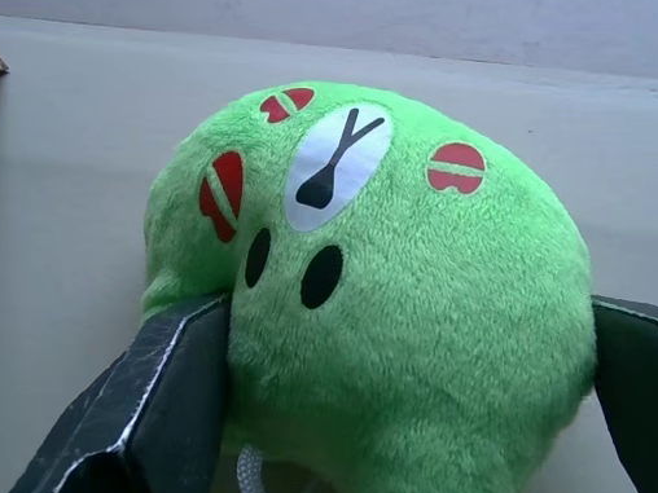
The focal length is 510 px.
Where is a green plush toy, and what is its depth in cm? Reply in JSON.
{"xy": [386, 277], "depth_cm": 7.7}
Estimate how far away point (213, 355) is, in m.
0.08
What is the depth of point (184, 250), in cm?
9.8
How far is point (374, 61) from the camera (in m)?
0.14
